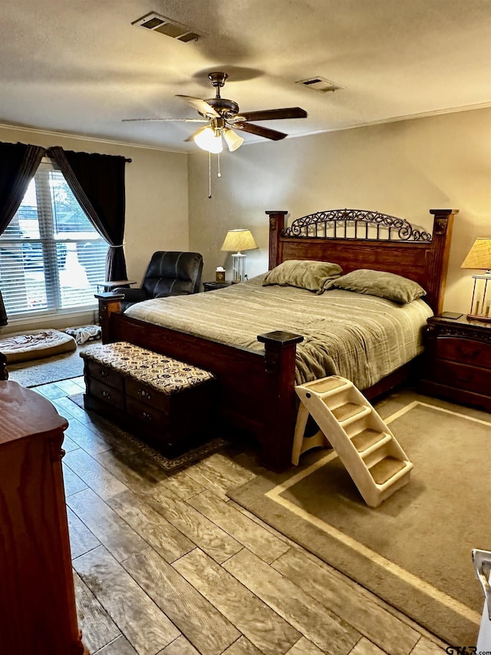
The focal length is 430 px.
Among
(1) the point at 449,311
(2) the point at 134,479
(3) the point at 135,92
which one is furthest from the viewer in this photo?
(1) the point at 449,311

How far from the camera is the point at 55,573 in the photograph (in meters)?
1.23

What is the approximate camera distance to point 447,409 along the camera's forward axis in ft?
11.5

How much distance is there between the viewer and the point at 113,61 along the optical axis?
2.66m

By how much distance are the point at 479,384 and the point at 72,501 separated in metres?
3.06

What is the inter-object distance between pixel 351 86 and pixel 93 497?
126 inches

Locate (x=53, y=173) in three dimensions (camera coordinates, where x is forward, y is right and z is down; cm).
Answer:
(516, -230, -184)

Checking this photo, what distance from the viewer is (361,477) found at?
2.27 meters

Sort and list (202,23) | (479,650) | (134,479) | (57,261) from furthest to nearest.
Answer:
(57,261)
(134,479)
(202,23)
(479,650)

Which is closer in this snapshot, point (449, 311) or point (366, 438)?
point (366, 438)

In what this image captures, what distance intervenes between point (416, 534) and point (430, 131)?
3.44 meters

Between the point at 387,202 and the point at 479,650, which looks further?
the point at 387,202

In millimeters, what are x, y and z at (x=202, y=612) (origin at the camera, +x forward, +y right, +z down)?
(1656, -164, 1094)

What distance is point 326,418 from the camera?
7.74ft

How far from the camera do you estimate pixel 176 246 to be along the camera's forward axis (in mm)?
6516

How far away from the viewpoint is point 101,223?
5.50m

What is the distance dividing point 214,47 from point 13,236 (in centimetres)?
364

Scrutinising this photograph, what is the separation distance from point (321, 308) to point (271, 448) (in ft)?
4.74

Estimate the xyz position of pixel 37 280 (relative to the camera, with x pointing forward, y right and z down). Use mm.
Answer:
(5289, -2548, -575)

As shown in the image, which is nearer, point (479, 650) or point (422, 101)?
point (479, 650)

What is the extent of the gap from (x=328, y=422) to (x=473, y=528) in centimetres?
85

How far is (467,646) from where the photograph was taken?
1.52 metres

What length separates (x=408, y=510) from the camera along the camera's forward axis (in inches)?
88.7
